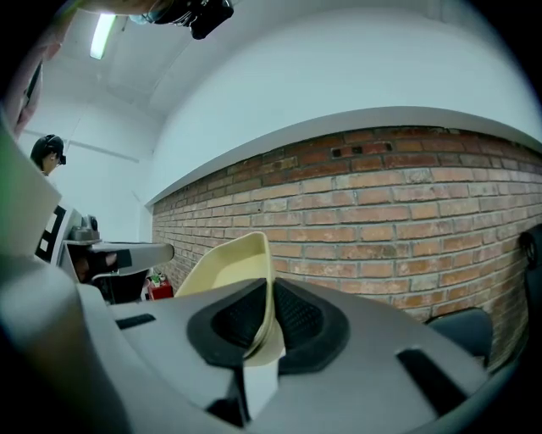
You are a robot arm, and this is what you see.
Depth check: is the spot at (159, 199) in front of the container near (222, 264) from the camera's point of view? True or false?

False.

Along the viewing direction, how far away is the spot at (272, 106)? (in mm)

Roughly 398 mm.

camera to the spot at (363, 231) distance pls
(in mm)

Roughly 345 mm.

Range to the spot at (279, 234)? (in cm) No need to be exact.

Roughly 49 cm.

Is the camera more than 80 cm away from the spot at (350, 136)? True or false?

False.

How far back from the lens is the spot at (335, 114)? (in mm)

Roughly 289 mm.

